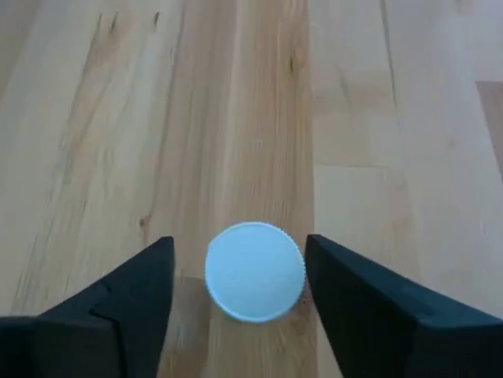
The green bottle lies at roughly 8.9 cm from the camera.
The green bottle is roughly 2.7 cm across.
